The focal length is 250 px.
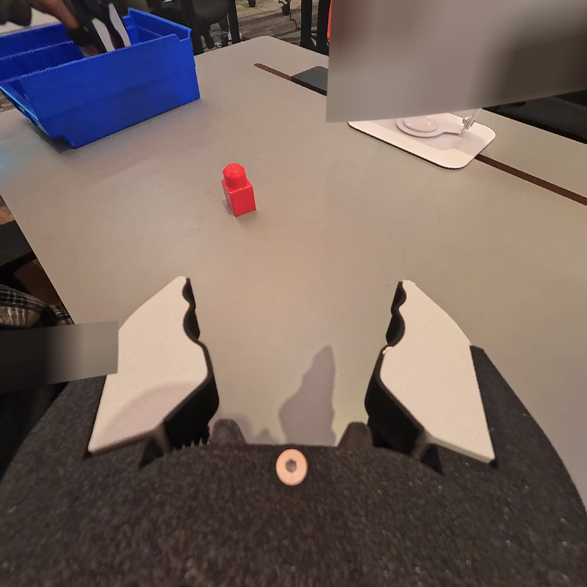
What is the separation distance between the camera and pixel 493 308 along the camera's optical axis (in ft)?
0.878

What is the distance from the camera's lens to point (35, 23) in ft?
6.628

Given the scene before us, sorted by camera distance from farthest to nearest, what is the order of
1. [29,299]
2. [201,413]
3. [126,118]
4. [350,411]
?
[126,118]
[29,299]
[350,411]
[201,413]

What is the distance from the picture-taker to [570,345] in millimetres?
246

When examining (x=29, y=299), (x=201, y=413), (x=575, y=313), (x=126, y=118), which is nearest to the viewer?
(x=201, y=413)

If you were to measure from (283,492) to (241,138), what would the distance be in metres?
0.512

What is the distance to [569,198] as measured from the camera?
0.359 m

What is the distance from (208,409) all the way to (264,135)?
49.3cm

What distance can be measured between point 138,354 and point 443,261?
32.3 centimetres

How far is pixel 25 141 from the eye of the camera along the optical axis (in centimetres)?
43.9

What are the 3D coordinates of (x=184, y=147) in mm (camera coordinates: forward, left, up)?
(429, 187, 250)

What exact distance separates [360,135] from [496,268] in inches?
12.63

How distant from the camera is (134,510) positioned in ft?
0.142

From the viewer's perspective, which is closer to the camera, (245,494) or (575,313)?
(245,494)

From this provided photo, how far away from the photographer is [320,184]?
0.378 metres

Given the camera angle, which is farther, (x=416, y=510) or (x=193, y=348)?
(x=193, y=348)

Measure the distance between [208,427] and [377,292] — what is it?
21.0 centimetres

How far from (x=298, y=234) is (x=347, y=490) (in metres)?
0.300

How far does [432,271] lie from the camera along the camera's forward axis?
29.4 cm

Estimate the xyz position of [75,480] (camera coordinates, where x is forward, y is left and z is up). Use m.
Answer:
(0.050, 0.043, -0.037)

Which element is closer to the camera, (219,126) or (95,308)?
(95,308)

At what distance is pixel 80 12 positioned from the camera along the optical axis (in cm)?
38.2

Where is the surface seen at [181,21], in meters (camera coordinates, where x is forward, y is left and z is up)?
(1.738, 0.781, 1.894)
